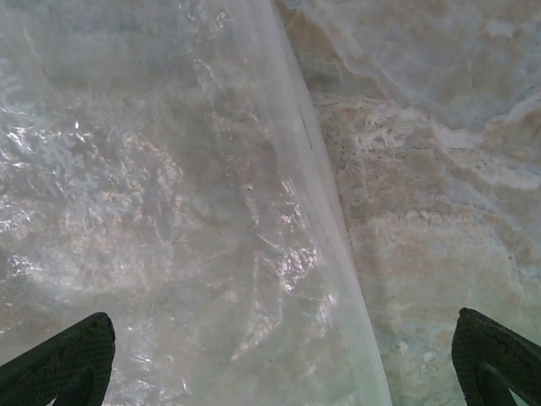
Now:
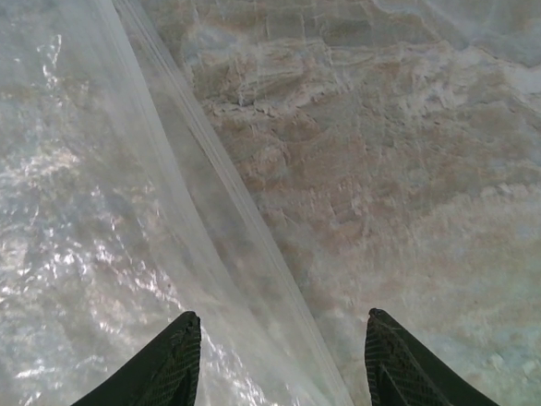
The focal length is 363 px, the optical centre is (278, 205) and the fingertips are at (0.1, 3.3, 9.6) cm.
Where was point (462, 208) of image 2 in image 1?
[391, 223]
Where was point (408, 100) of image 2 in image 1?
[360, 137]
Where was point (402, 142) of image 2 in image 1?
[351, 166]
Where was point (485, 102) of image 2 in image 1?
[417, 148]
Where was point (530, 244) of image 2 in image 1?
[439, 259]
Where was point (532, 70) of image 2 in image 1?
[454, 131]
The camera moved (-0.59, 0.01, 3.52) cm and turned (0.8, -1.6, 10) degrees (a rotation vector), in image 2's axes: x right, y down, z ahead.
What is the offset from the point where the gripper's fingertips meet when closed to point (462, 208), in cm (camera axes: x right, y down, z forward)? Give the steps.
Same point in image 1: (391, 223)
Lens distortion: small
Corrected for the turn = (391, 223) rotated by (-0.8, 1.6, -10) degrees = (404, 207)
Disparity in x = 404 - 462 = -58 px
Pixels from centre = 404 - 278 = 126 px
Depth = (focal length * move right - pixels from centre * move ahead) / disparity = (363 * (-0.59) - 126 * 3.52) / (-58) = (-214.17 - 443.52) / (-58) = -657.69 / (-58) = 11.3 cm
Right of the camera = (x - centre x) * depth / focal length = (462 - 278) * 11.3 / 363 = 5.7 cm
Down from the camera = (y - centre y) * depth / focal length = (208 - 205) * 11.3 / 363 = 0.1 cm
Offset = (right, down, depth) - fingertips = (5.7, 0.1, 11.3) - (0.1, 3.3, 9.6) = (5.6, -3.2, 1.7) cm
If I closed now, would that point be between the fingertips? no
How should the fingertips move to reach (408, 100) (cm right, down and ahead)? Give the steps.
Same point in image 1: (360, 137)
Lens distortion: small
Corrected for the turn = (360, 137) rotated by (-0.8, 1.6, -10) degrees = (358, 128)
Disparity in x = 358 - 408 = -50 px
Pixels from centre = 358 - 278 = 80 px
Depth = (focal length * move right - pixels from centre * move ahead) / disparity = (363 * (-0.59) - 80 * 3.52) / (-50) = (-214.17 - 281.6) / (-50) = -495.77 / (-50) = 9.9 cm
Right of the camera = (x - centre x) * depth / focal length = (408 - 278) * 9.9 / 363 = 3.5 cm
Down from the camera = (y - centre y) * depth / focal length = (100 - 205) * 9.9 / 363 = -2.9 cm
Offset = (right, down, depth) - fingertips = (3.5, -2.9, 9.9) - (0.1, 3.3, 9.6) = (3.4, -6.2, 0.3) cm
If I closed now, would that point be between the fingertips? no
